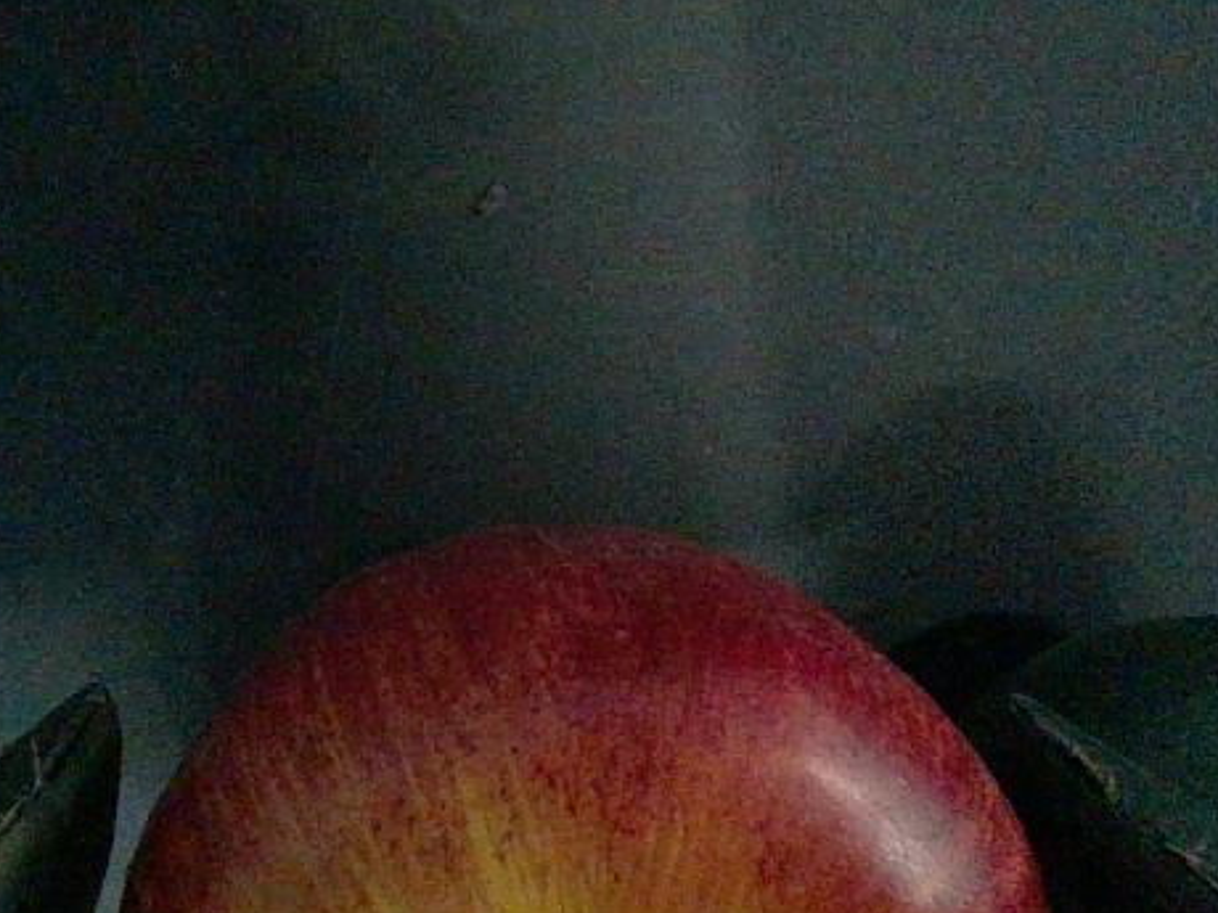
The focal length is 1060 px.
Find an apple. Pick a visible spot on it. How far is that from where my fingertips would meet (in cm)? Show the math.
Where the fingertips would meet: at (549, 730), depth ≈ 10.0 cm
Apple: at (567, 826), depth ≈ 7.0 cm
Forward = object depth - fingertip depth = 7.0 - 10.0 = -3.0 cm
Right of the fingertips ≈ -0.1 cm
Down from the fingertips ≈ 0.0 cm
Distance = sqrt(forward^2 + right^2 + down^2) = sqrt((-3.0)^2 + (-0.1)^2 + 0.0^2) = 3.0 cm
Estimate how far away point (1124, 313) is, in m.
0.145
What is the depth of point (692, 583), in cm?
8.2
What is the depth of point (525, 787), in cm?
7.1
